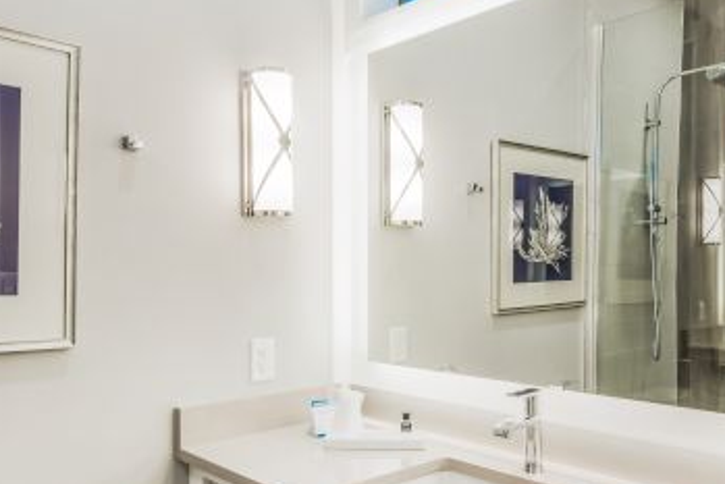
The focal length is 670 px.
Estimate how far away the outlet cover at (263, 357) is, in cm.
197.0
